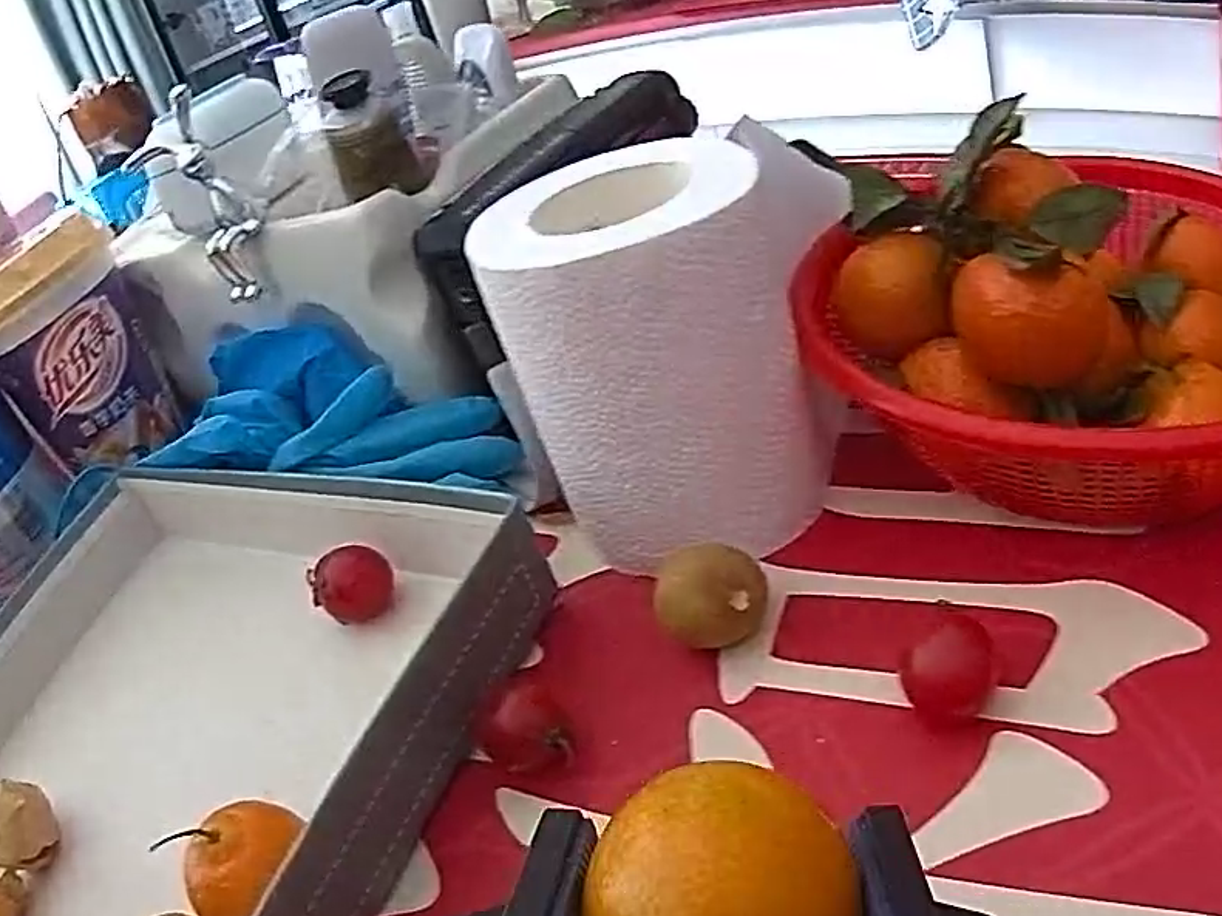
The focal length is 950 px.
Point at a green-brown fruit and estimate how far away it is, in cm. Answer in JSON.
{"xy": [708, 593], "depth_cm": 22.7}
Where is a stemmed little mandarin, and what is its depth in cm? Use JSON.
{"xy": [243, 861], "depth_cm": 18.4}
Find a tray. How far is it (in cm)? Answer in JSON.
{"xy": [402, 723], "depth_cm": 20.6}
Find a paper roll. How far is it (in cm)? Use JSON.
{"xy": [649, 351], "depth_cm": 21.5}
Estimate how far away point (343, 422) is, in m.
0.295
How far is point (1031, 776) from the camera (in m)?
0.195
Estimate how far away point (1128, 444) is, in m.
0.187
